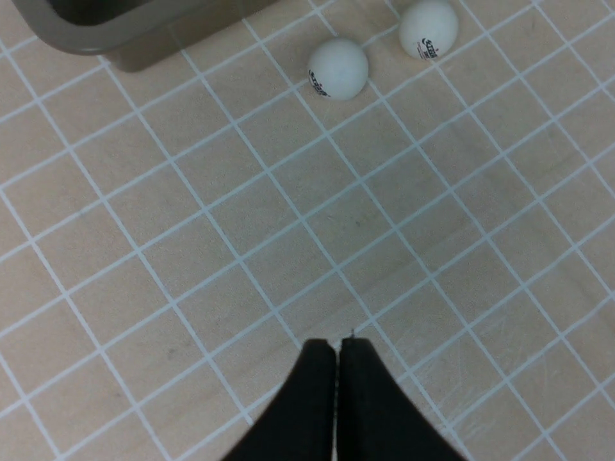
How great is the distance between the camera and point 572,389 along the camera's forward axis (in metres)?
0.362

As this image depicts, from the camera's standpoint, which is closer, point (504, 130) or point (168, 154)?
point (168, 154)

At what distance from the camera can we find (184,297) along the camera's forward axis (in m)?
0.355

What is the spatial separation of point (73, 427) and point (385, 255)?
0.211 metres

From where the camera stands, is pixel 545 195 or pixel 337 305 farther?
pixel 545 195

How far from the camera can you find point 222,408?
0.341 metres

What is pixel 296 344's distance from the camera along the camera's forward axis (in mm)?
354

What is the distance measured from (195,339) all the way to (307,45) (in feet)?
0.697

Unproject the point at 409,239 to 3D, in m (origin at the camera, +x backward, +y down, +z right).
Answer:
(-0.377, 0.006, 0.067)

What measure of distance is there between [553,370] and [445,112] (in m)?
0.185

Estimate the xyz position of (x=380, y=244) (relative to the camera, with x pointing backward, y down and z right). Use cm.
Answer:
(-37.4, 0.9, 4.8)

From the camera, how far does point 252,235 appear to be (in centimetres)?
36.8

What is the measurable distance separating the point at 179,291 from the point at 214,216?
0.170ft

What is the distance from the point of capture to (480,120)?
401 mm

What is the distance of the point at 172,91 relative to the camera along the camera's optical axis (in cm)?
38.6

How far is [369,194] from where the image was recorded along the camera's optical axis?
381 millimetres

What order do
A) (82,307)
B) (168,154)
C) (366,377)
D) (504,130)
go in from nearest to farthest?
(366,377)
(82,307)
(168,154)
(504,130)

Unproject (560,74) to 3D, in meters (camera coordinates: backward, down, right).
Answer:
(-0.415, -0.113, 0.182)

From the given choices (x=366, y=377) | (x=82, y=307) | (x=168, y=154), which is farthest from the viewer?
(x=168, y=154)

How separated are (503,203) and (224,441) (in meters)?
0.235

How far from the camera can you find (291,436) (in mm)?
79

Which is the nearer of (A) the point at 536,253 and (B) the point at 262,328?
(B) the point at 262,328

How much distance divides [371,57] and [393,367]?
0.693 feet
